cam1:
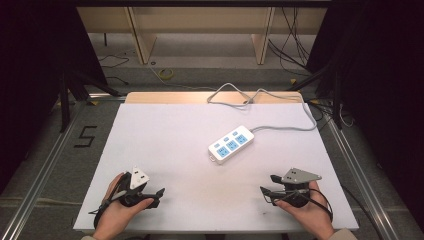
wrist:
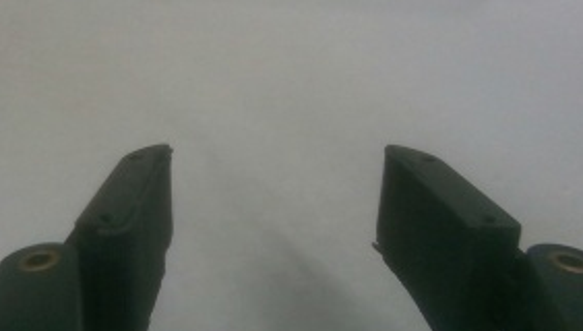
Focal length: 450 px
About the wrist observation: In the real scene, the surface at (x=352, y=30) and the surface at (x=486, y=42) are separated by 0.057 metres, point to point.
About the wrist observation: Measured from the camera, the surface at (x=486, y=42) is 0.199 metres away.
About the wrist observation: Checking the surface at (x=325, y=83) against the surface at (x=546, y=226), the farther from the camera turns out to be the surface at (x=325, y=83).
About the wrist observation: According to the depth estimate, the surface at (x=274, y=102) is 0.172 metres from the camera.
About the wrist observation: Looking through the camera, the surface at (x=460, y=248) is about 0.075 metres away.
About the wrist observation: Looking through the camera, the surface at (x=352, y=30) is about 0.198 metres away.
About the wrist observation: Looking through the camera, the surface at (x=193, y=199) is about 0.146 metres away.
